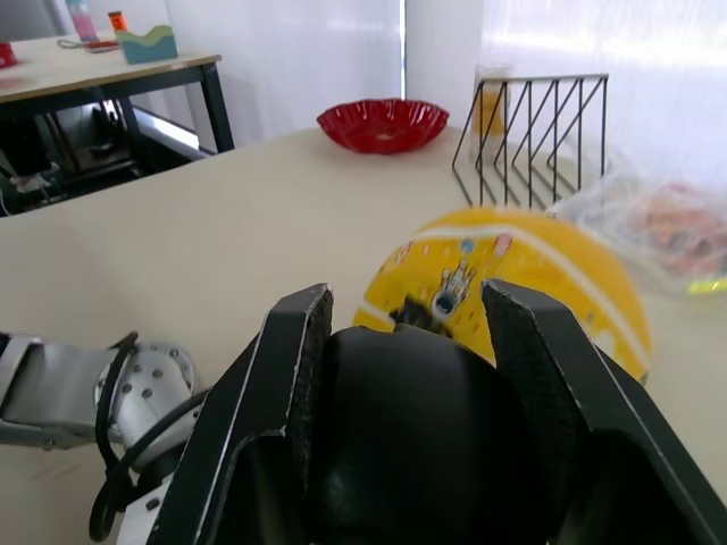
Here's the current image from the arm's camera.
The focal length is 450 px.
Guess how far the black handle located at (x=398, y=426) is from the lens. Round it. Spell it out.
seven centimetres
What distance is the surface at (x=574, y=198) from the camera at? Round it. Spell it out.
forty-eight centimetres
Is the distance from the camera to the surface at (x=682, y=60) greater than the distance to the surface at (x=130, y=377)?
yes
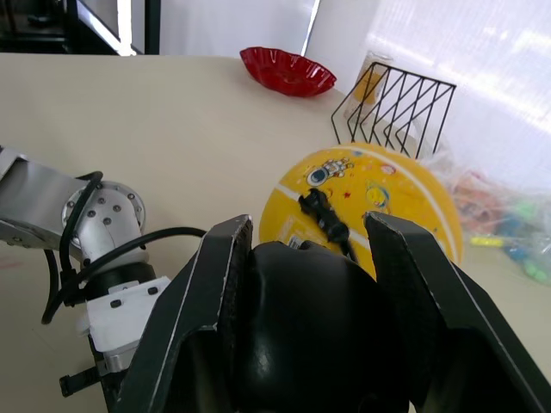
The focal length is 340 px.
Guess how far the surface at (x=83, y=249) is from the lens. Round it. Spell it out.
twenty-four centimetres
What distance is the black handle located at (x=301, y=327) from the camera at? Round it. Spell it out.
seven centimetres
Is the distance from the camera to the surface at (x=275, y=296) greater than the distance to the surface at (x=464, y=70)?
no
